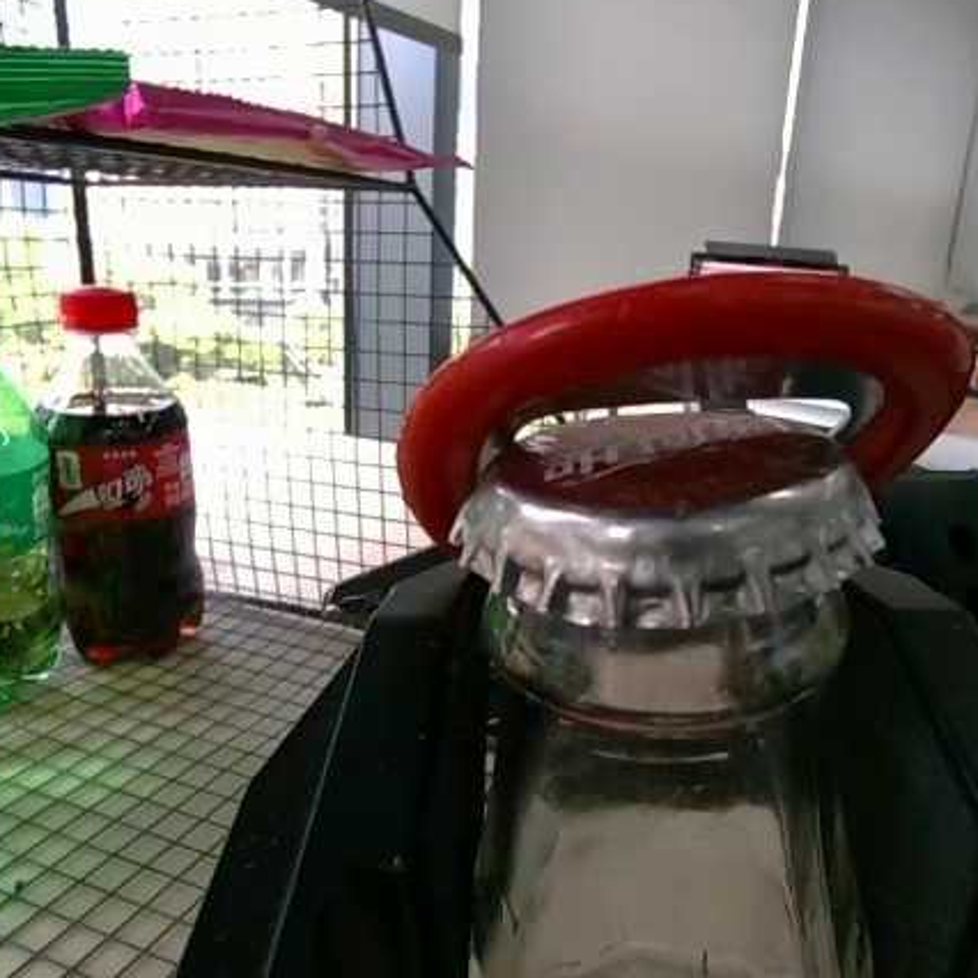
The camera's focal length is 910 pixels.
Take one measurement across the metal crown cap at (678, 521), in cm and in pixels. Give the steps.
Real span: about 3.7 cm
Endpoints: (458, 521), (875, 521)
Apparent span = 875 - 458 = 417 px
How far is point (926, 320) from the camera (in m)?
0.071
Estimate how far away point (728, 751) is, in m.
0.078
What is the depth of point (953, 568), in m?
0.139
